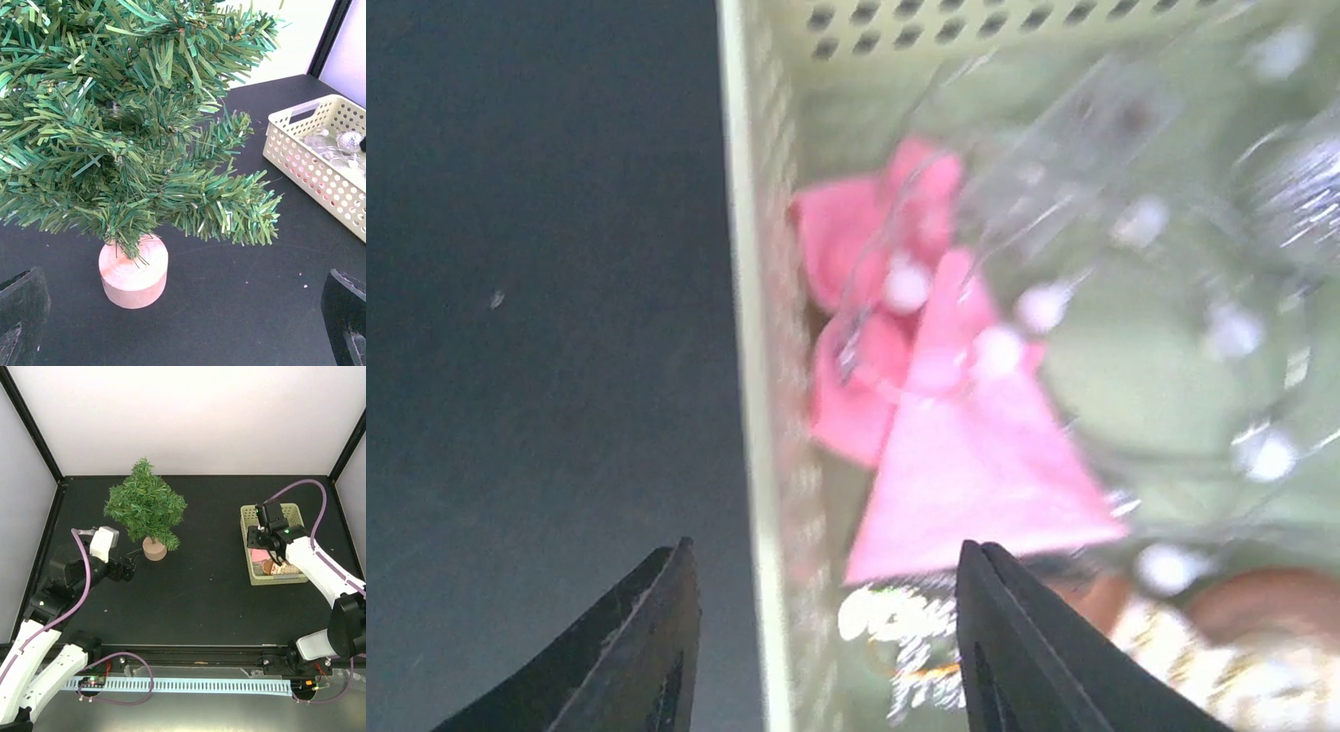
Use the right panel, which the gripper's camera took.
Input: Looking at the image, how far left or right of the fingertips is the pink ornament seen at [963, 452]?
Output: right by 4.6 cm
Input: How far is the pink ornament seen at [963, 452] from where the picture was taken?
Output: 20.9 cm
